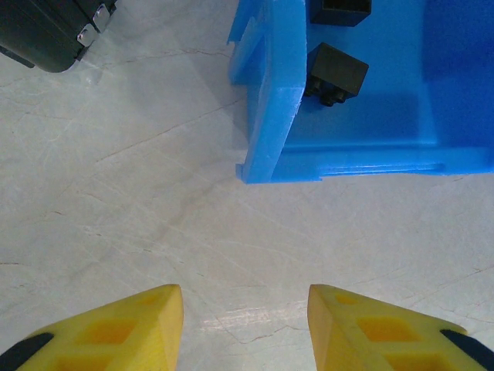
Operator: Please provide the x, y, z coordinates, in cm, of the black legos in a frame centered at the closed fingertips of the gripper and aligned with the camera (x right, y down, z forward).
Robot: [5.2, -9.9, 8.0]
